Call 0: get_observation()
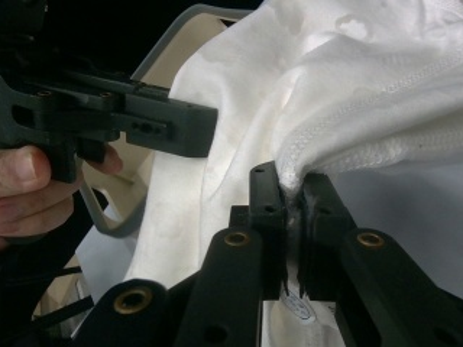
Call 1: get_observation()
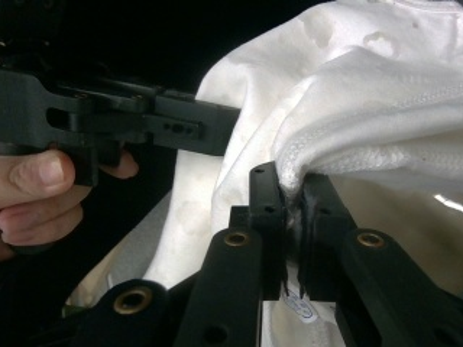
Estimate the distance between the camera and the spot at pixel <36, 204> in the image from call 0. 17.8 centimeters
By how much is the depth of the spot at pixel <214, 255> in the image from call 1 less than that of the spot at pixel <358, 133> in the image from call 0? 2.9 centimeters
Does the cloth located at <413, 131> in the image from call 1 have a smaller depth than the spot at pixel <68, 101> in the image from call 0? Yep
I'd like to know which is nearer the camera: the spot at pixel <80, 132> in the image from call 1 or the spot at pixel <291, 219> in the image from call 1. The spot at pixel <291, 219> in the image from call 1
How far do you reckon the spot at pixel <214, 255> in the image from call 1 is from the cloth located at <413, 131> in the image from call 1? 7.1 centimeters
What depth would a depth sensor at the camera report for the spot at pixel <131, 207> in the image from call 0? 39.1 centimeters
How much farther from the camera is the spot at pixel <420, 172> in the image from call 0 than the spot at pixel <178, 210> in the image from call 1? 8.0 centimeters
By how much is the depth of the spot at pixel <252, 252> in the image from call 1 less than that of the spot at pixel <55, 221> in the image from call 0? 12.9 centimeters
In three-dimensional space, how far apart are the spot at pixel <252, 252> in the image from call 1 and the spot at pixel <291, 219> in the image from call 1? 2.6 centimeters
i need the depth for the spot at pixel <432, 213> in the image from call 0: 21.8 centimeters
